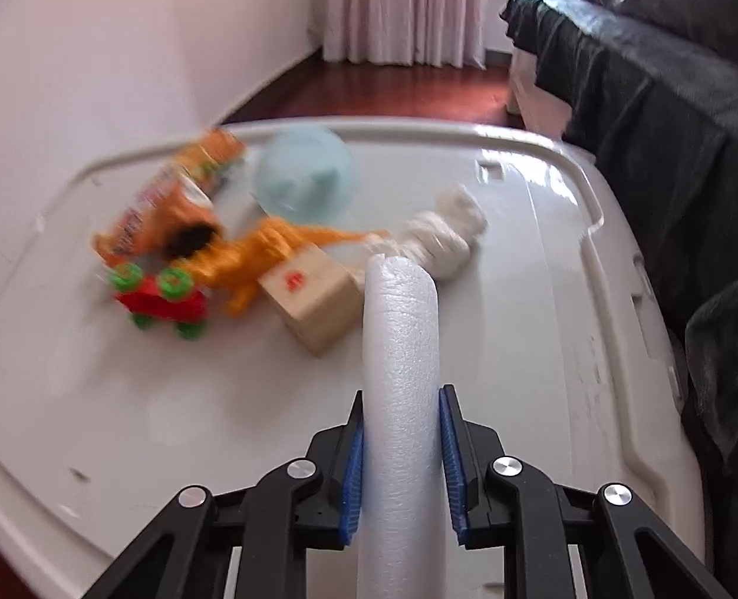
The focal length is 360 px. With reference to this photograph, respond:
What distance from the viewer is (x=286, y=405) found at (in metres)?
0.17

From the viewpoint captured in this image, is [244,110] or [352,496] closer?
[352,496]

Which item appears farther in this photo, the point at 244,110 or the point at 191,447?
the point at 244,110

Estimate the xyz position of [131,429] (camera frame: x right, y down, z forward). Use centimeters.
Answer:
(-13.3, 6.9, 15.9)

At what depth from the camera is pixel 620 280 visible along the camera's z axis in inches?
7.25

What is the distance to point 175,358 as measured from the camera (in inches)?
7.36

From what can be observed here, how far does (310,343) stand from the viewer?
173mm

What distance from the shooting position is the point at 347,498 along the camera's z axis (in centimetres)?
7.2

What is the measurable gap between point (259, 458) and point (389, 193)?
195mm

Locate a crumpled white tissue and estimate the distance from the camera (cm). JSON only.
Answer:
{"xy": [444, 237], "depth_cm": 18.5}

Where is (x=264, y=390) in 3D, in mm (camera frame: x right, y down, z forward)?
(-53, 45, 172)

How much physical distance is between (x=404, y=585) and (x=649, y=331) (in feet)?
0.60

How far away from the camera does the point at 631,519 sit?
0.161 feet

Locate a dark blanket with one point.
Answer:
[727,199]

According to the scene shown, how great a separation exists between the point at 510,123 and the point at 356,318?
3.971ft

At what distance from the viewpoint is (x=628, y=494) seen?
0.06 meters

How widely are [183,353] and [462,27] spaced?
1.82 metres

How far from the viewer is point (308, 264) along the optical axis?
6.95 inches

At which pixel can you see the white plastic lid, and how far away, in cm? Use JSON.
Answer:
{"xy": [108, 405], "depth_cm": 16.8}

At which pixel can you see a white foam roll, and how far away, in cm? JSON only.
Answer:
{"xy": [400, 352], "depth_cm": 10.8}
